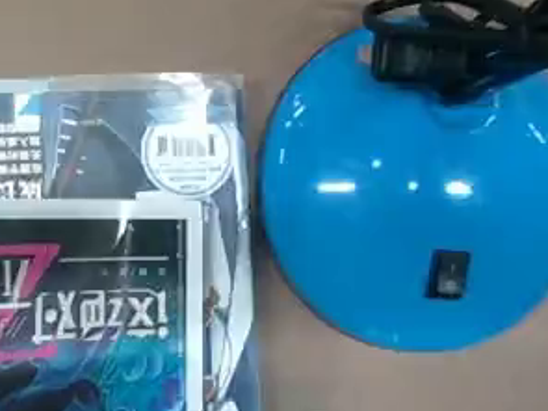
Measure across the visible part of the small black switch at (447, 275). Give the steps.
Actual span ≈ 1.8 cm
Endpoints: (445, 297), (451, 251)
Span in pixels = √((451 − 445)² + (297 − 251)²) = 46 px
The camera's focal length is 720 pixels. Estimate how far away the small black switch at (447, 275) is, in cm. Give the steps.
Distance from the camera = focal length × actual span / span in pixels = 720 × 1.8 / 46 = 28.2 cm
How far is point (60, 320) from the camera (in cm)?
25.8
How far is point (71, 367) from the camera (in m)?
0.260
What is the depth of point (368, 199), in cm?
28.9
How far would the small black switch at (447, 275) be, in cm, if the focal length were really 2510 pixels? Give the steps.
Distance from the camera = focal length × actual span / span in pixels = 2510 × 1.8 / 46 = 98.2 cm
